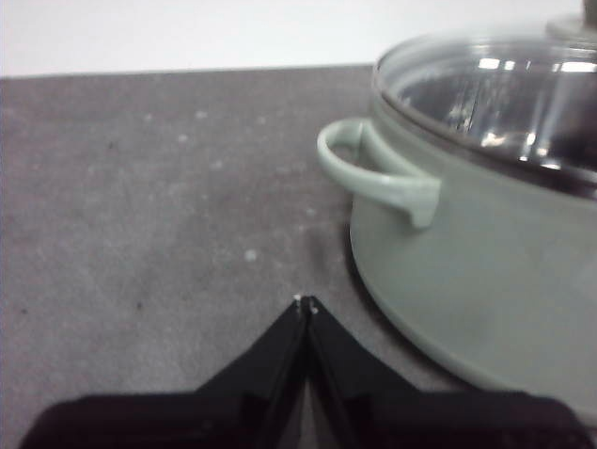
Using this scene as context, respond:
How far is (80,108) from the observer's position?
0.571m

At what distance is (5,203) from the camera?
38.6cm

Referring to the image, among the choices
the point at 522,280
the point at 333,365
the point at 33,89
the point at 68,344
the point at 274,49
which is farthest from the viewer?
the point at 274,49

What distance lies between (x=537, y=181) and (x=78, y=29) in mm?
726

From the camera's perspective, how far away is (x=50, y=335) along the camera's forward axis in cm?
26.8

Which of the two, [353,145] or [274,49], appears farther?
[274,49]

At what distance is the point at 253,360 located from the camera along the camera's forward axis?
91 mm

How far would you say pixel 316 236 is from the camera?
0.347 meters

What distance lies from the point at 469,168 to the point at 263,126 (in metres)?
0.389

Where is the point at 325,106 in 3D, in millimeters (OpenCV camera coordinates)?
(37, -160, 579)

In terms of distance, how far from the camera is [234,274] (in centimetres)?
31.2

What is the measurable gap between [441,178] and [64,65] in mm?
712

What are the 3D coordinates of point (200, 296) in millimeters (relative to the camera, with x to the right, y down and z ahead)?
(-67, 50, 294)

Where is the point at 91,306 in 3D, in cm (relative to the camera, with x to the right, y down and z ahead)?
(-13.7, 5.4, 28.7)

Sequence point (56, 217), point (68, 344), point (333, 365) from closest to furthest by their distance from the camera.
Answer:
point (333, 365) → point (68, 344) → point (56, 217)

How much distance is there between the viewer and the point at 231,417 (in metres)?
0.054

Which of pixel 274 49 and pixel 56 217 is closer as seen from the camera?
pixel 56 217

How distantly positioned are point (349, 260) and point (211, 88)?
1.397ft

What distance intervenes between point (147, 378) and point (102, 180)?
243 millimetres

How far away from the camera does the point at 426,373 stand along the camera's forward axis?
0.799 feet

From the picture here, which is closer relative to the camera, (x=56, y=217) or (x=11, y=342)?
(x=11, y=342)

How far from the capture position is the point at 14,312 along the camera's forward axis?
0.931 ft

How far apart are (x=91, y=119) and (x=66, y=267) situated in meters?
0.291
